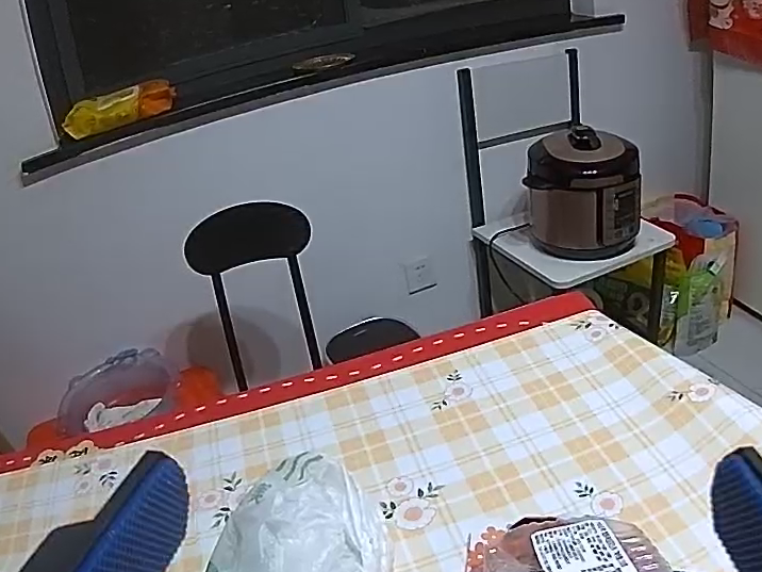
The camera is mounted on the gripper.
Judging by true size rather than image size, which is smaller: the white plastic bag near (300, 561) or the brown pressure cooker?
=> the white plastic bag
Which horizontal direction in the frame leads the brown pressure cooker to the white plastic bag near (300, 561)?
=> left
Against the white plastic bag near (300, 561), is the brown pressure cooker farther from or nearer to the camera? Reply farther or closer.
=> farther
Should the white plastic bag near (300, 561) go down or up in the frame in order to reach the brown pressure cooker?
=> up
